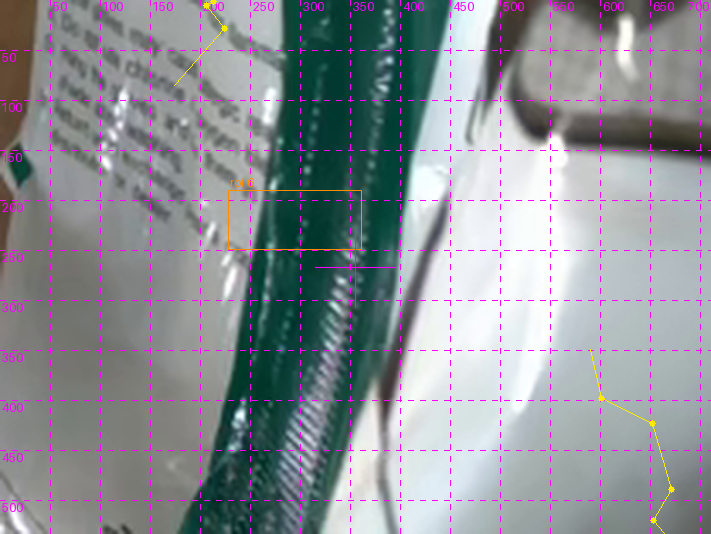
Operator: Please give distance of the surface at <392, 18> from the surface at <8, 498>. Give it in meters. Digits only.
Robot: 0.099
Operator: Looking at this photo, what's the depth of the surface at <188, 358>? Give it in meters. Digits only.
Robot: 0.126
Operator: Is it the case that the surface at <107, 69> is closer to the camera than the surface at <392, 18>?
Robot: nope
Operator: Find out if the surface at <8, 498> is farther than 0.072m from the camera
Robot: yep
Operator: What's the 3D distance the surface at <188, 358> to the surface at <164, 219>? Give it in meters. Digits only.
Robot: 0.016
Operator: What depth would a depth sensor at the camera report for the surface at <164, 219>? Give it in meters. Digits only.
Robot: 0.127
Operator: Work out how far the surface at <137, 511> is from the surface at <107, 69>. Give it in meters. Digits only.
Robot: 0.054
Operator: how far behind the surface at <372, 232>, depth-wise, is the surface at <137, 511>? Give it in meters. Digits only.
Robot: 0.033
